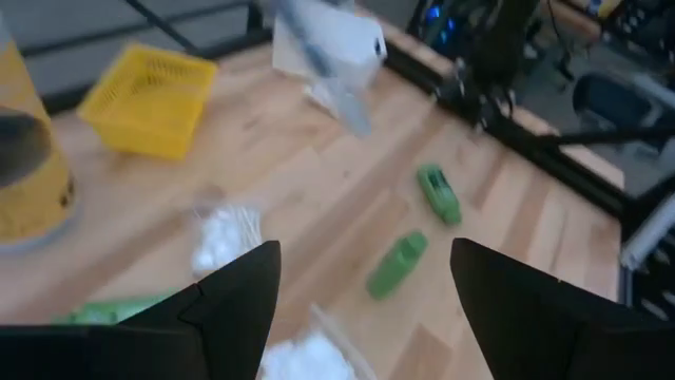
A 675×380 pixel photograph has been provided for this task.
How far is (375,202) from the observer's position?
19.22 inches

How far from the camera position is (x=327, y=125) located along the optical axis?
0.561 metres

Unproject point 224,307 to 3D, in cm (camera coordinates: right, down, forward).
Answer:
(-2.2, 2.2, 6.5)

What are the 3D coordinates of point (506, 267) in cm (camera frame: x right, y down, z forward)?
(4.1, 1.8, 8.3)

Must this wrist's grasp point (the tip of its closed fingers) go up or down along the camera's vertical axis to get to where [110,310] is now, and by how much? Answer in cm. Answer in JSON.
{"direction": "down", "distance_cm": 8.0}

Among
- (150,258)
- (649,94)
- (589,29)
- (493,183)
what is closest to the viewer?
(150,258)

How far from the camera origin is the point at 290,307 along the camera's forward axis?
0.361m

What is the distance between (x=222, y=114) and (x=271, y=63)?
17.1cm

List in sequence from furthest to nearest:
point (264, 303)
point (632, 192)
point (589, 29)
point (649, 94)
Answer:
point (649, 94), point (589, 29), point (632, 192), point (264, 303)

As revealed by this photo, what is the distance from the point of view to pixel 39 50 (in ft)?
5.237

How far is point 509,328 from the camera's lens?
0.253ft

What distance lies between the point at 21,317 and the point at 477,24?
9.616ft

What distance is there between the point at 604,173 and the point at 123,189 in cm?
90.2

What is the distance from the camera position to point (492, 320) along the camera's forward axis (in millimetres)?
84

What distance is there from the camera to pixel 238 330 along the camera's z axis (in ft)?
0.237

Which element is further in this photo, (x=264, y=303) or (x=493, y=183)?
(x=493, y=183)

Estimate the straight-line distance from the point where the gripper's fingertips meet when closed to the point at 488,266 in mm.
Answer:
37

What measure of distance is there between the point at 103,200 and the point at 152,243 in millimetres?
77

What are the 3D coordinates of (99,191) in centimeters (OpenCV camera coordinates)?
(-26.7, -0.2, 37.6)

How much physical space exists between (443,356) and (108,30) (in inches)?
89.24

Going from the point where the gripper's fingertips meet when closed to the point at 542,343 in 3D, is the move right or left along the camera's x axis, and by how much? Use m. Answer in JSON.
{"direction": "right", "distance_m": 0.030}

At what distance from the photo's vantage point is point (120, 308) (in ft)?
0.947

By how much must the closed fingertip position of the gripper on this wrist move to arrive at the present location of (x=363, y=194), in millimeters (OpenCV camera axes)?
(24, -17, 380)

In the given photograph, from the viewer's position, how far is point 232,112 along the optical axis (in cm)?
51.4

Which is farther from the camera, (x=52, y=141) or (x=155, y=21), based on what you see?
(x=155, y=21)

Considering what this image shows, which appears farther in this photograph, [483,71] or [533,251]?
[483,71]

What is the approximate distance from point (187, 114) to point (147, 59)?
86 millimetres
